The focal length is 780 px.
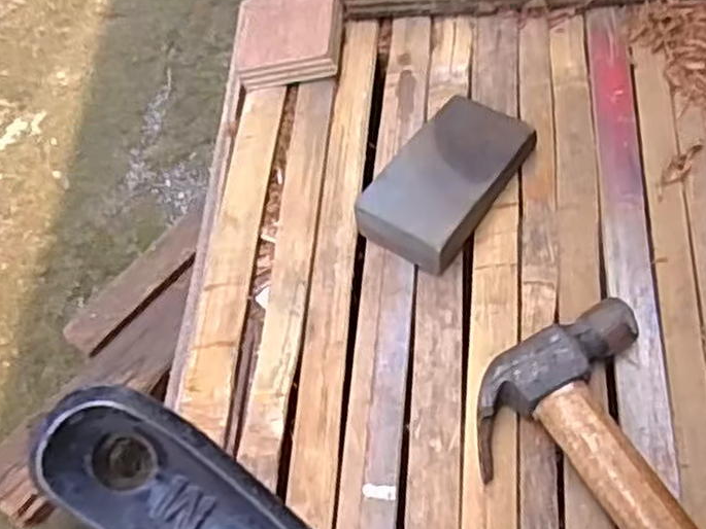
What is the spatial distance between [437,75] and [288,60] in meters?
0.084

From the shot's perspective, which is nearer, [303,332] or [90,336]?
[303,332]

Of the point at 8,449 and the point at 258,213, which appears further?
the point at 8,449

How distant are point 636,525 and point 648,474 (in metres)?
0.021

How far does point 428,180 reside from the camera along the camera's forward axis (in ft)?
1.255

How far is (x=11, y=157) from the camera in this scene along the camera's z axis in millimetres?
1063

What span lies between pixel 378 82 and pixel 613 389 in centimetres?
22.9

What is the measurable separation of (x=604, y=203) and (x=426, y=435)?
153mm

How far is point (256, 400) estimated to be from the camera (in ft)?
1.184

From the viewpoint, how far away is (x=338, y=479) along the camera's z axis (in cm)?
34.3

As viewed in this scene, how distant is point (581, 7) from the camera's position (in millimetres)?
464

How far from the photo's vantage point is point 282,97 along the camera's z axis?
46.4 centimetres

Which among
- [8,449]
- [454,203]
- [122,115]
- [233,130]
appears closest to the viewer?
[454,203]

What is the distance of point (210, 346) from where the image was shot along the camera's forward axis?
38.2 cm

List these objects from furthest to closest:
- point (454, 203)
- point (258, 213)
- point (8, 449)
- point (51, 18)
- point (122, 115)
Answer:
point (51, 18) > point (122, 115) > point (8, 449) > point (258, 213) > point (454, 203)

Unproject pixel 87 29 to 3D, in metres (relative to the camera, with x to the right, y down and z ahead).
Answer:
(-0.367, -0.327, 1.180)

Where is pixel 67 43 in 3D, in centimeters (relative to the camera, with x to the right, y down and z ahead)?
(-39.2, -30.4, 117.2)

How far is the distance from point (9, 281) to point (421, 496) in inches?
29.65

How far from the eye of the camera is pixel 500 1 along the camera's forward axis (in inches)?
18.36

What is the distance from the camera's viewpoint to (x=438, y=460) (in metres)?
0.337

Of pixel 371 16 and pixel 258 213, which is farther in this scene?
pixel 371 16

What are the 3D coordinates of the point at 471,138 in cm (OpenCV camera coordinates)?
(6.0, -6.3, 39.7)

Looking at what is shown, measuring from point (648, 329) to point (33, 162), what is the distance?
2.947 ft
